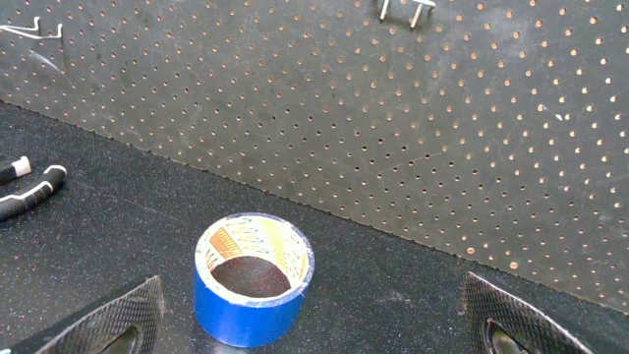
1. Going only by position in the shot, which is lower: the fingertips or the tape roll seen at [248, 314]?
the tape roll seen at [248, 314]
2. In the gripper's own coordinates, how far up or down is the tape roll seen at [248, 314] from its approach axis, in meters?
down: 0.103
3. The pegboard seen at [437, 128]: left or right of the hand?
right
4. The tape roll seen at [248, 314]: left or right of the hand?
left
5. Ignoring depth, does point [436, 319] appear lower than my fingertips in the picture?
yes
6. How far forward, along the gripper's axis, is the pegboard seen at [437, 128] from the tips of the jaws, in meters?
0.235
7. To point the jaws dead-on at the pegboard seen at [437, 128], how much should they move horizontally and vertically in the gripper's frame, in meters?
right: 0.120, then down: 0.032
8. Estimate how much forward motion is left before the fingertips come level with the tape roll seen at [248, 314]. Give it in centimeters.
6.9
